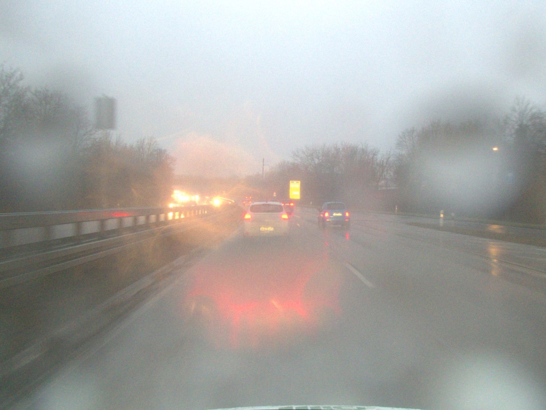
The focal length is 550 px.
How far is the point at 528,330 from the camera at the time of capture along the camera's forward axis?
661cm

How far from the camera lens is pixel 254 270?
1901 cm

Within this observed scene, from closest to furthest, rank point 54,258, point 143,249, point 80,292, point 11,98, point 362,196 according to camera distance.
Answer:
1. point 54,258
2. point 80,292
3. point 143,249
4. point 362,196
5. point 11,98

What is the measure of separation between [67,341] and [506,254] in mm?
22795

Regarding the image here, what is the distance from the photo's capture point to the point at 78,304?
7.86m

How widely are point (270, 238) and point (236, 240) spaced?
3.81 ft

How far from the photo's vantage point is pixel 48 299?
27.0 ft

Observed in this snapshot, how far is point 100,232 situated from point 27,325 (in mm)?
4785

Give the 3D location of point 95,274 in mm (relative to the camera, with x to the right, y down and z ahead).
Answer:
(-3377, 1265, 10623)

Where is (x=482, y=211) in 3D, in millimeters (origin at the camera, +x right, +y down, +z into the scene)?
(9743, 303, 25282)

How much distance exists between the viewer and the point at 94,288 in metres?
9.13

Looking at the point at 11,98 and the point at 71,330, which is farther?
the point at 11,98

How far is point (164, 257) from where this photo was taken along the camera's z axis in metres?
14.0

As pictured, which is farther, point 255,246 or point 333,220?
point 333,220

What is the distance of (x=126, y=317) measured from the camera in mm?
7399

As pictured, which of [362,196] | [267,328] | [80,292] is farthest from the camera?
[362,196]

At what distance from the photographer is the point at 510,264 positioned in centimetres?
2473

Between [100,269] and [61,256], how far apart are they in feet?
11.1

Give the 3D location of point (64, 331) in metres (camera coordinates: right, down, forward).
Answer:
(-2.34, 1.35, 6.28)

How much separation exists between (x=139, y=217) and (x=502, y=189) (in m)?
17.7

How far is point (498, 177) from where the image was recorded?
2500 cm

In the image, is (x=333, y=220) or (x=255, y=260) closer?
(x=255, y=260)

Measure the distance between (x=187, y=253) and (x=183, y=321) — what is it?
840 cm
